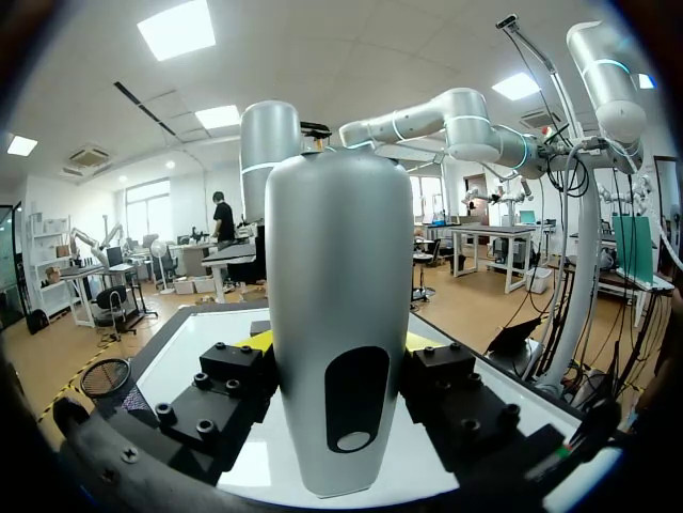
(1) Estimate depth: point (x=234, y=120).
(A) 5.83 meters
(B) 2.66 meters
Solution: B
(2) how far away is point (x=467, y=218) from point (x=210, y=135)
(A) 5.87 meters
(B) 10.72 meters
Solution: A
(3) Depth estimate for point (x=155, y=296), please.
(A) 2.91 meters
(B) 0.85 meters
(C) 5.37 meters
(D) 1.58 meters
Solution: A
